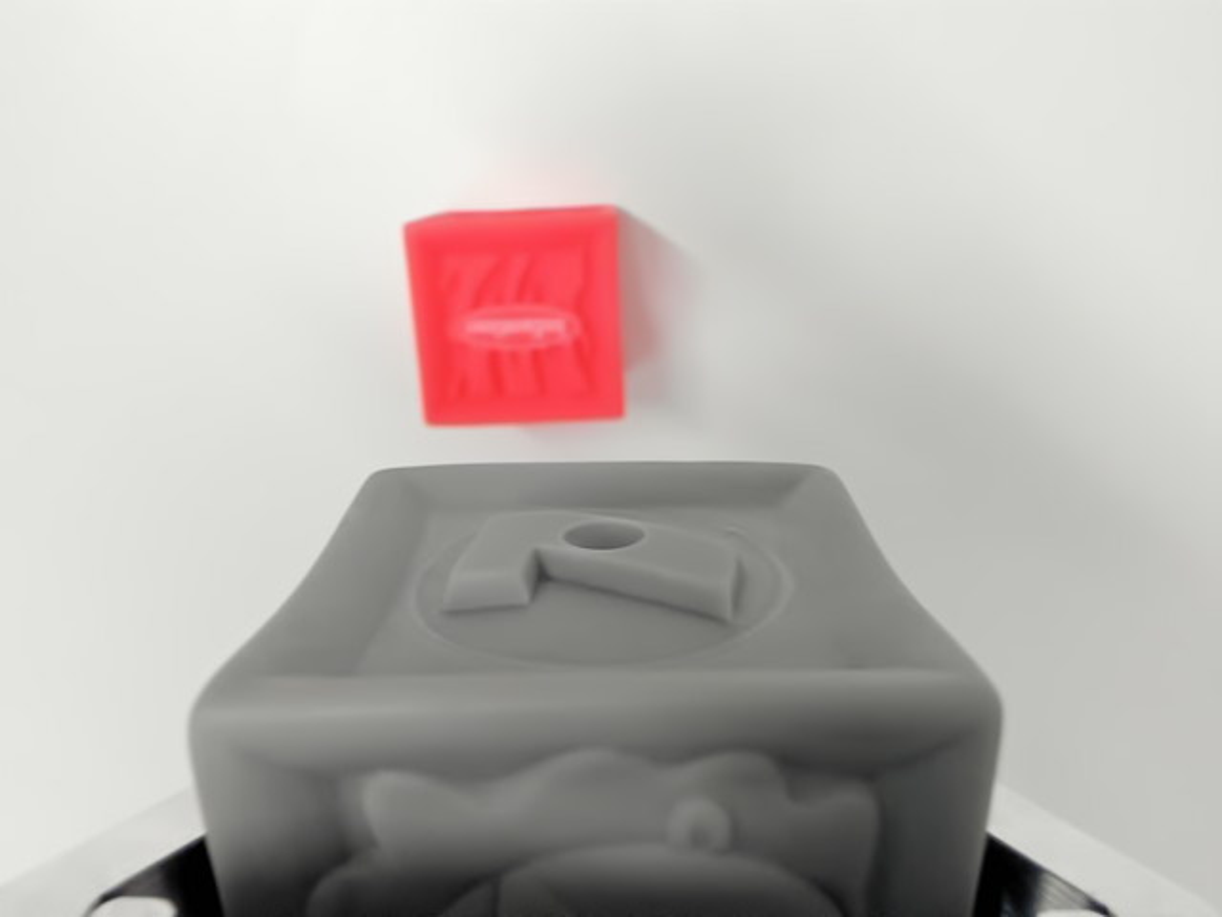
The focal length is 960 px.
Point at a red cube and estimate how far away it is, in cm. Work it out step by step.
Position in the image: (516, 287)
Opposite edges: (510, 210), (520, 422)
Size in the image = sqrt((520 - 510)^2 + (422 - 210)^2) = 212 px
Physical size ≈ 5.5 cm
Distance from the camera = focal length * physical size / size in the image = 960 * 5.5 / 212 = 24.9 cm
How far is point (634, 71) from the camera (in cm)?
28.5
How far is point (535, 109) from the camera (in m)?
0.287
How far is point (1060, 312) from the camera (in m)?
0.304
